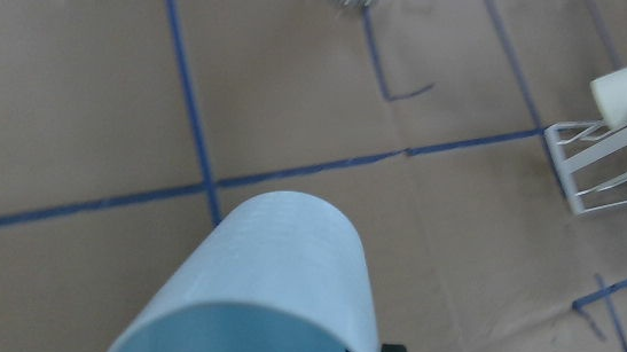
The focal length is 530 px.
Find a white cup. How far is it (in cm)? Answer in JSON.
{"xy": [243, 338], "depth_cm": 19.9}
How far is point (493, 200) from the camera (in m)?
0.694
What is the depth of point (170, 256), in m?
0.507
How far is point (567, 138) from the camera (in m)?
0.792
